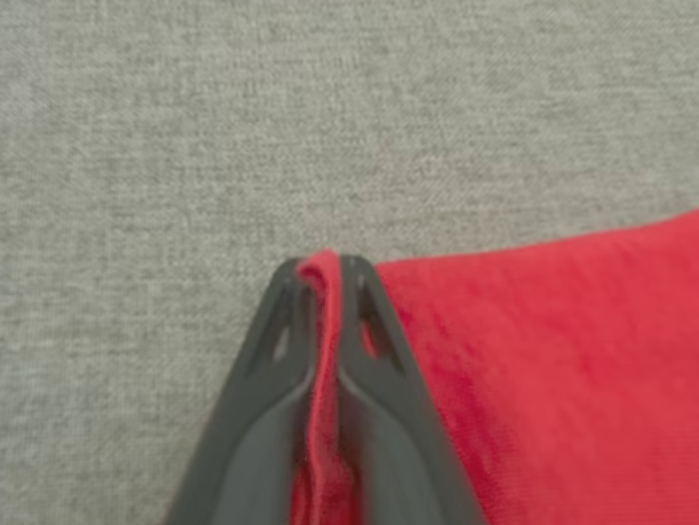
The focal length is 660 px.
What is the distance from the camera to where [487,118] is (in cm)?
11.5

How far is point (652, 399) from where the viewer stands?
9.4 centimetres

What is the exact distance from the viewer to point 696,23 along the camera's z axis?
136mm

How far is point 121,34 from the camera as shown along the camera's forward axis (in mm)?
116

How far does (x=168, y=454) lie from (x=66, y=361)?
1.9cm

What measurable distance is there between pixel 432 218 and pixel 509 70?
37mm

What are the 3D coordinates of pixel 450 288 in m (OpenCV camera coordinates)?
(0.015, 0.004, 0.099)

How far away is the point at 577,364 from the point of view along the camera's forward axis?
96mm

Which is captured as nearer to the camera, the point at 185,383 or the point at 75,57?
the point at 185,383

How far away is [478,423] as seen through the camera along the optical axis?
0.294 feet

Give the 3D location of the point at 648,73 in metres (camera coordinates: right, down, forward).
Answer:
(0.056, -0.036, 0.127)

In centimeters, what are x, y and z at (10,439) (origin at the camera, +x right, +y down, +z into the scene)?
(-4.2, 2.2, 8.0)

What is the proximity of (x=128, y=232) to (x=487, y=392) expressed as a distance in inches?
2.21

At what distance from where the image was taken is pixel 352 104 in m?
0.11

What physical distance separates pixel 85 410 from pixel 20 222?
3.1 cm

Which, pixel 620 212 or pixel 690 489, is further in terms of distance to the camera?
pixel 620 212

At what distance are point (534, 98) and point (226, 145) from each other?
0.06 metres

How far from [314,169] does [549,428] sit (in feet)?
0.17

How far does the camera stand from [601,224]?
0.11m

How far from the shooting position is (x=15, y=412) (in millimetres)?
81
